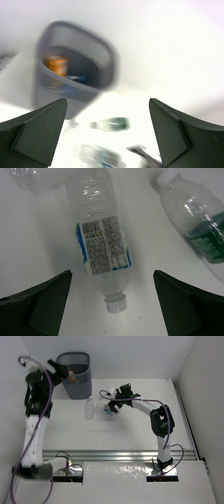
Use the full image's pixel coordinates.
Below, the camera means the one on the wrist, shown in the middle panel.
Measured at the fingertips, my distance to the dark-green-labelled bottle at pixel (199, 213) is 7 inches.
